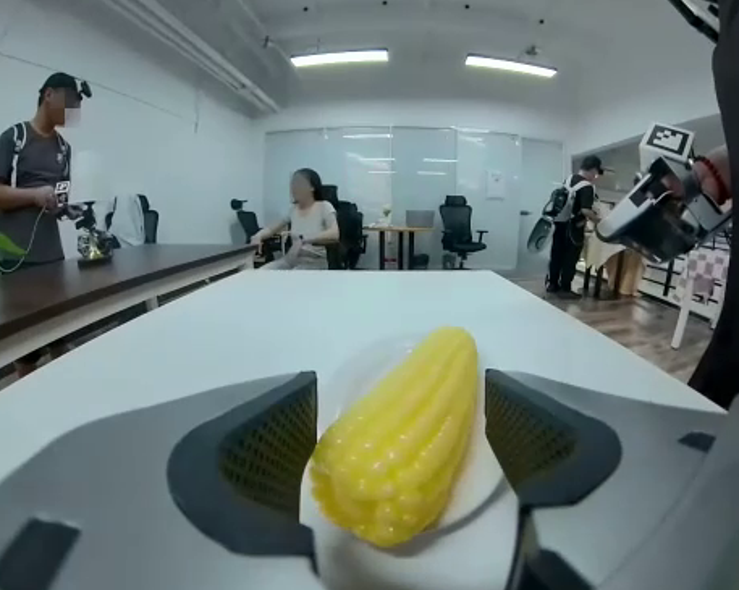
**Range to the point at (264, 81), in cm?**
299 cm.

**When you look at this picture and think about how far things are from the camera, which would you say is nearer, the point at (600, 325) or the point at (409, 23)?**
The point at (600, 325).

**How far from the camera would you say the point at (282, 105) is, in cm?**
332 cm.

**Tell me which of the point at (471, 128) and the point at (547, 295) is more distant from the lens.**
The point at (471, 128).

